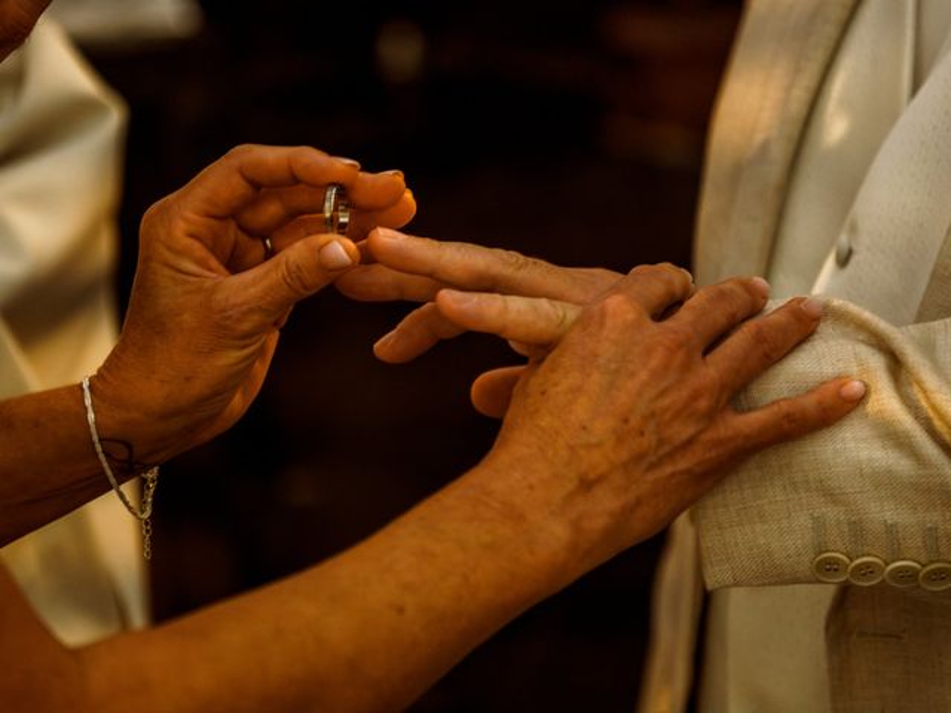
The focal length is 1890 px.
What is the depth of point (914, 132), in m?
0.709
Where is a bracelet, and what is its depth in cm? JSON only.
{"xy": [112, 477], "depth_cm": 79.9}
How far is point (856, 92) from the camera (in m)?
0.784
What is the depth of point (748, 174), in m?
0.815
